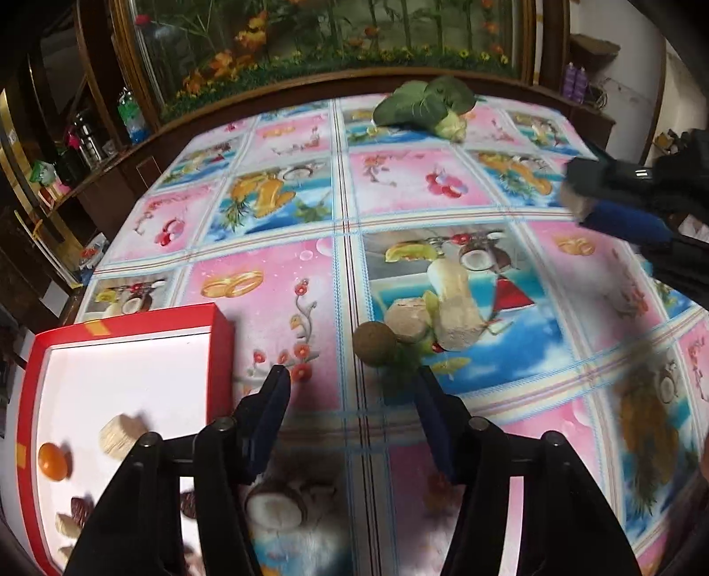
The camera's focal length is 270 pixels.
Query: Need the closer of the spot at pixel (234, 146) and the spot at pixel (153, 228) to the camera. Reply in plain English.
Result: Going with the spot at pixel (153, 228).
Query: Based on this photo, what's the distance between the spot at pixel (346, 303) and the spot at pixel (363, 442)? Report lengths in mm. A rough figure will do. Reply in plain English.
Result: It comes to 82 millimetres.
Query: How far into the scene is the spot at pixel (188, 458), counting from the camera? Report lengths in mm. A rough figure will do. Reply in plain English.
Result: About 63 millimetres.
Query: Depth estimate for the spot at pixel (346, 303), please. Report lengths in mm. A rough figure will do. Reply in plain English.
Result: It's roughly 167 millimetres from the lens.
